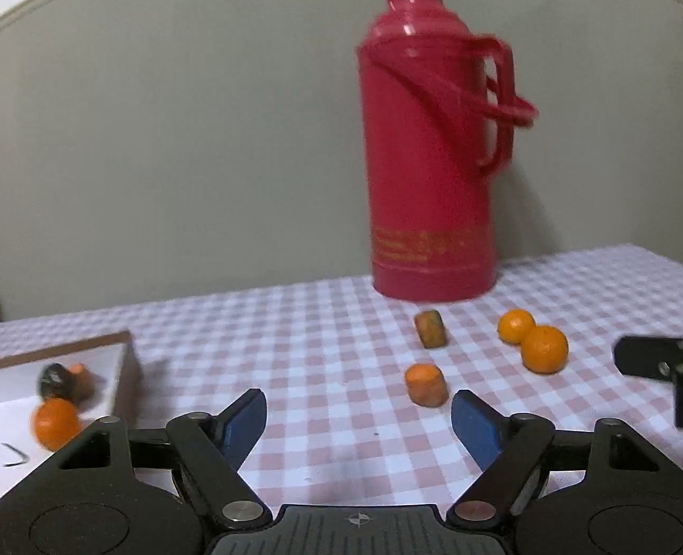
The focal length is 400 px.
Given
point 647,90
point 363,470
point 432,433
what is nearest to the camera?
point 363,470

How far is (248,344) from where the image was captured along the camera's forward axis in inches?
14.82

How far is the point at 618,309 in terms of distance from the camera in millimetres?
352

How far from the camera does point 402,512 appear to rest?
0.06 m

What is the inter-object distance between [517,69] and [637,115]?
0.864 ft

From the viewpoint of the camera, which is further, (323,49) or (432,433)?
(323,49)

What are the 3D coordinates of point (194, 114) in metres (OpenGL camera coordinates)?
(-0.205, 0.228, -0.492)

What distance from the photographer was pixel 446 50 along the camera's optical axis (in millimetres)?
344

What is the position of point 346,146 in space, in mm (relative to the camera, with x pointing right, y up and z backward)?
(6, 180, -520)

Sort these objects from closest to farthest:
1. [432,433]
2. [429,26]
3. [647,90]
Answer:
[432,433] < [429,26] < [647,90]

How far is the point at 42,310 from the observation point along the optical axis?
1.816ft

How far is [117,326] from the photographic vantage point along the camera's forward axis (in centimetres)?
44.7

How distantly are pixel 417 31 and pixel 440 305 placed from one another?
296mm

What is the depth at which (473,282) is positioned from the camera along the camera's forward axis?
0.42 meters

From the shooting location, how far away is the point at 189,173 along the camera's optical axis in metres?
0.52

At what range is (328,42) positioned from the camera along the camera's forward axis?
47.5 cm

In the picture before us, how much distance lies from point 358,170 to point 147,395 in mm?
387

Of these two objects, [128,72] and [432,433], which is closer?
[432,433]

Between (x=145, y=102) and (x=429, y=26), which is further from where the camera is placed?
(x=145, y=102)

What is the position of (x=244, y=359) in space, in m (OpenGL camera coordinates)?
(-0.089, -0.074, -0.347)

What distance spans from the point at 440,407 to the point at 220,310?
304 millimetres

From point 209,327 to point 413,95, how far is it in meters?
0.33

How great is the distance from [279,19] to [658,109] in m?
0.68
